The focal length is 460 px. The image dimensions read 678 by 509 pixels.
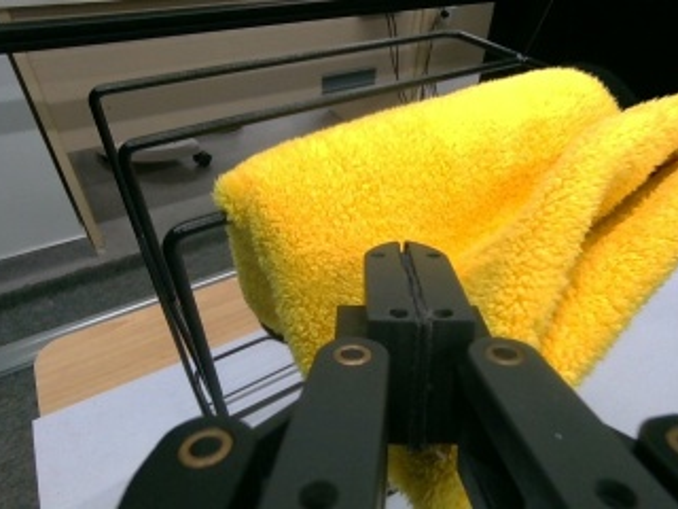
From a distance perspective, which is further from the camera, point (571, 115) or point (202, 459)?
point (571, 115)

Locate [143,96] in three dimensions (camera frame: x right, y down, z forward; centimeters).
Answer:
(-52.8, -42.6, 125.4)

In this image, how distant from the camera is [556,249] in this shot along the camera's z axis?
0.383ft

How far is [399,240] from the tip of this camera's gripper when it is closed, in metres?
0.028

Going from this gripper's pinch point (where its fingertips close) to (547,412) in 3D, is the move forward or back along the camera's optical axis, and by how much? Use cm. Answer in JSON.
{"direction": "back", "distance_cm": 5.7}

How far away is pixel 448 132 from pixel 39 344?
1301mm

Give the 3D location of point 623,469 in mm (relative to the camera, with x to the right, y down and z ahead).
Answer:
(30, 23, 47)

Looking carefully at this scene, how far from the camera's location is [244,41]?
1.310 m

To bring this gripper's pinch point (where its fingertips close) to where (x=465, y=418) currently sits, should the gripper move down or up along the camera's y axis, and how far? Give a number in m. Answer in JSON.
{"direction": "down", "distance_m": 0.020}

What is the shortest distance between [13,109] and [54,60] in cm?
14.7

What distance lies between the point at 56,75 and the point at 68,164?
0.751 feet

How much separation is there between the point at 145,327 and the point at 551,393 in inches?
17.58

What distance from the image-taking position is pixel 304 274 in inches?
5.35

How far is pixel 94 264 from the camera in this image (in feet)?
4.550

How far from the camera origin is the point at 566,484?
46 mm

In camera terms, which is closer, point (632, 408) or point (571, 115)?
point (571, 115)

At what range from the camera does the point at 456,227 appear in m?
0.141

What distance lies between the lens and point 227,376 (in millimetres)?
391

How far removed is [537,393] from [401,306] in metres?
0.029

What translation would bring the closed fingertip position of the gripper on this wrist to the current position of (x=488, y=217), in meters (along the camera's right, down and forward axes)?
(0.033, -0.019, 0.029)

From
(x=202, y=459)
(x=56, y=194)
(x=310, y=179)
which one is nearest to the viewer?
(x=202, y=459)

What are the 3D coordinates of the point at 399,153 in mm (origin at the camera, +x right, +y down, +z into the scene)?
(18, -30, 137)

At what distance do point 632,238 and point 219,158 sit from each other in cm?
186.3

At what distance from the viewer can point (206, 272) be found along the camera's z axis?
4.486 feet

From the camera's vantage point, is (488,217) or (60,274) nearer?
(488,217)

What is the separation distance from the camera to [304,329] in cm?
13.8

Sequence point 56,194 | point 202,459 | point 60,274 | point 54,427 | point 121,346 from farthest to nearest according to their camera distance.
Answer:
point 60,274 > point 56,194 > point 121,346 > point 54,427 > point 202,459
